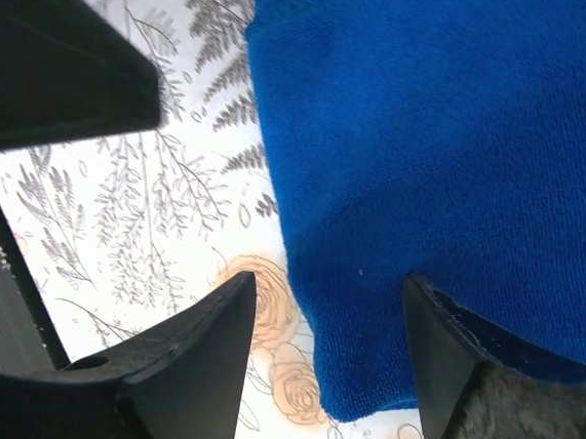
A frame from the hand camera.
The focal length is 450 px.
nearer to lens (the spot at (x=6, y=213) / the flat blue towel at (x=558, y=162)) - the flat blue towel at (x=558, y=162)
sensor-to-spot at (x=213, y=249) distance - 19.1 cm
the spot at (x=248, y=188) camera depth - 18.1 cm
